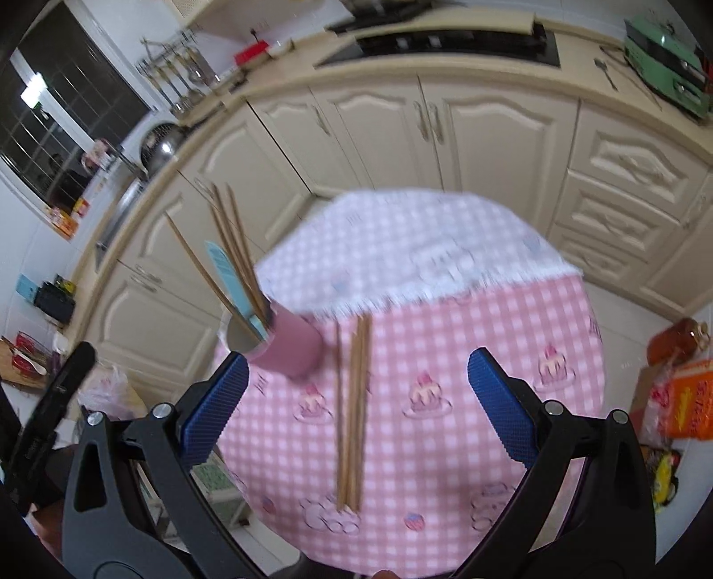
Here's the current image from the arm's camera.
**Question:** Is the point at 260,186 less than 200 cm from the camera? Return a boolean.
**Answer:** True

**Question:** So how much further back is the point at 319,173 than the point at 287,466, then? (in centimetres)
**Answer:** 99.8 cm.

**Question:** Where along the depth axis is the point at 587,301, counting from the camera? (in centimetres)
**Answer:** 25.5 cm.

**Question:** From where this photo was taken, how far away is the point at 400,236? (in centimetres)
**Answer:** 39.5 cm.

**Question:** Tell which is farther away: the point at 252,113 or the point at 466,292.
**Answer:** The point at 252,113.

